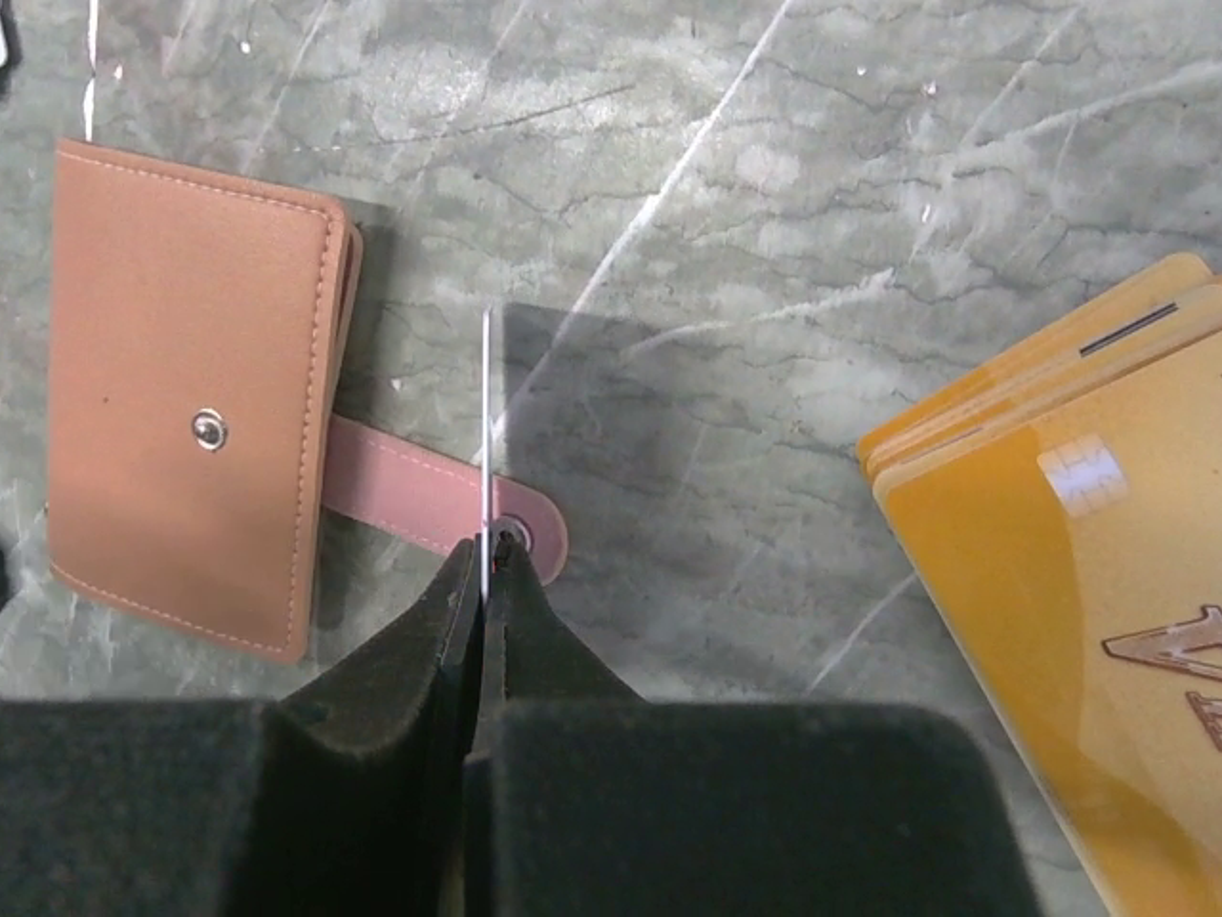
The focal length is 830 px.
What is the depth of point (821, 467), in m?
0.144
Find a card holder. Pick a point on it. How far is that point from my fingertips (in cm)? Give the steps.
Where the fingertips would meet: pixel (490, 559), depth: about 14.9 cm
Card holder: pixel (207, 258), depth: about 16.5 cm
Forward = object depth - fingertip depth = 16.5 - 14.9 = 1.6 cm
Right of the fingertips: about -5.7 cm
Down from the fingertips: about -5.8 cm
Distance = sqrt(forward^2 + right^2 + down^2) = sqrt(1.6^2 + (-5.7)^2 + (-5.8)^2) = 8.3 cm
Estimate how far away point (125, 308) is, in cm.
17.5
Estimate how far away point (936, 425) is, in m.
0.131
